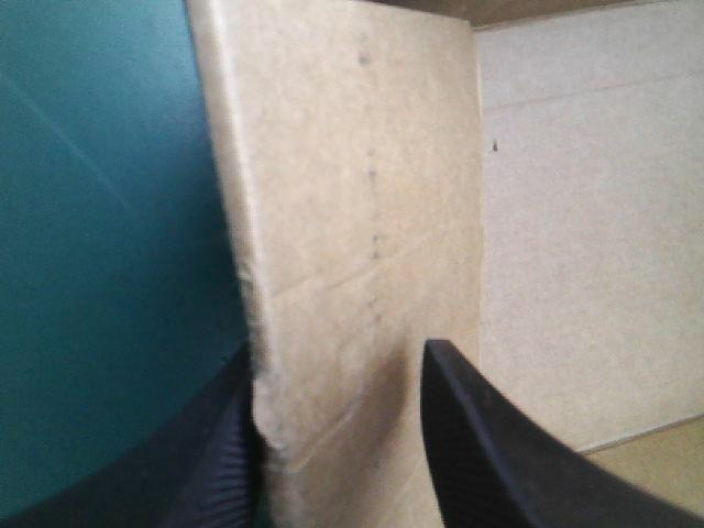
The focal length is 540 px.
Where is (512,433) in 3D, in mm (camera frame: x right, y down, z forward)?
(24, 29, 80)

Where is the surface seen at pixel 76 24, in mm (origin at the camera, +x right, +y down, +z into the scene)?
(-84, -66, 170)

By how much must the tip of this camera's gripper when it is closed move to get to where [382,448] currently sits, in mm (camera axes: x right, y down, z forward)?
(6, 16, 2)

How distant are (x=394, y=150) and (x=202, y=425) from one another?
69 mm

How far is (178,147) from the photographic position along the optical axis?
0.596ft

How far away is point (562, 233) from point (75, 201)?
0.173 meters

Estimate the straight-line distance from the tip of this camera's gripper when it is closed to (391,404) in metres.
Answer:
0.012

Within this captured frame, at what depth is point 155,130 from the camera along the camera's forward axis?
0.589 ft

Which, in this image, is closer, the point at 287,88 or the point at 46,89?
the point at 287,88

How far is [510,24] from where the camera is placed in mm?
190

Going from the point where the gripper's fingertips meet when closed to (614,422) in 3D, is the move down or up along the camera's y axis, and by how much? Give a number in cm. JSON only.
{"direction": "down", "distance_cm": 4.6}

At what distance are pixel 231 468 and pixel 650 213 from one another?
0.195 metres

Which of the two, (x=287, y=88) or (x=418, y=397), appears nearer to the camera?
(x=287, y=88)

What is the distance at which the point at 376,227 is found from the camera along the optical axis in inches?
4.43

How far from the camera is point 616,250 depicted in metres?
0.214

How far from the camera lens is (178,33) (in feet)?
0.578

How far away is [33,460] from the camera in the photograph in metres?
0.188

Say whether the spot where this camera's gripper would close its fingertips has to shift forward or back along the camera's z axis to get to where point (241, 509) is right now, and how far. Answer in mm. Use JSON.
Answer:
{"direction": "back", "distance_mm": 31}

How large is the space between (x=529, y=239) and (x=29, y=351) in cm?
18.0

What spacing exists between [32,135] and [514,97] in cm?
16.2

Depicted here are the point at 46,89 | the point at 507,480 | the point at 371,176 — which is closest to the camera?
the point at 507,480

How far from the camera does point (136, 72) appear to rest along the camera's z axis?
0.576 feet

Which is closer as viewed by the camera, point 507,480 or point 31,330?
point 507,480

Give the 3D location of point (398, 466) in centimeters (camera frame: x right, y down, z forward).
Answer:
(1.2, 5.6, 13.3)

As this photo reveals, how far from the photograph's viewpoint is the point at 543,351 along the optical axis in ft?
0.708

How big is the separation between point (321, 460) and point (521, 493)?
4.2 cm

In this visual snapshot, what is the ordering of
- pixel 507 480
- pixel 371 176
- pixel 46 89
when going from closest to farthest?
pixel 507 480 → pixel 371 176 → pixel 46 89
